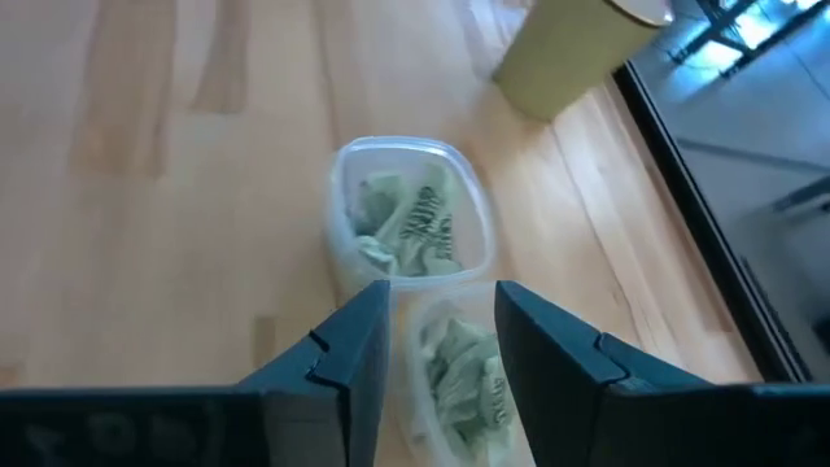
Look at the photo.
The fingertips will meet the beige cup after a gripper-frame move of 12cm right, 8cm up and 26cm forward.
